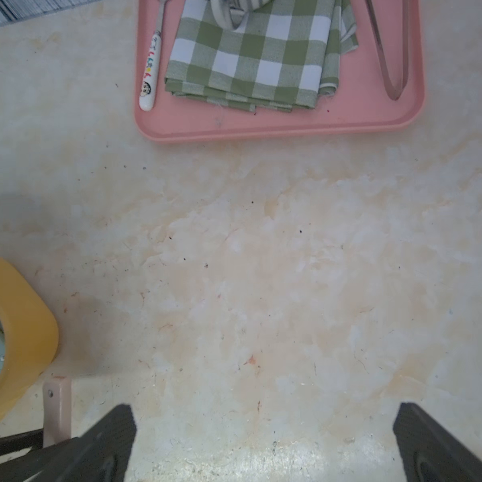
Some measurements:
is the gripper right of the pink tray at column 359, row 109 No.
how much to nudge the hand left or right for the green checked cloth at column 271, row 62 Right 0.1 cm.
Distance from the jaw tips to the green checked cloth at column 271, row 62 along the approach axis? 28.0 cm.
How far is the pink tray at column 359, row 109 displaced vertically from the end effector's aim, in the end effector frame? Up 8.9 cm.
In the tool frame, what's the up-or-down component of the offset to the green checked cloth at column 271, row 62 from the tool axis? Up 13.0 cm.
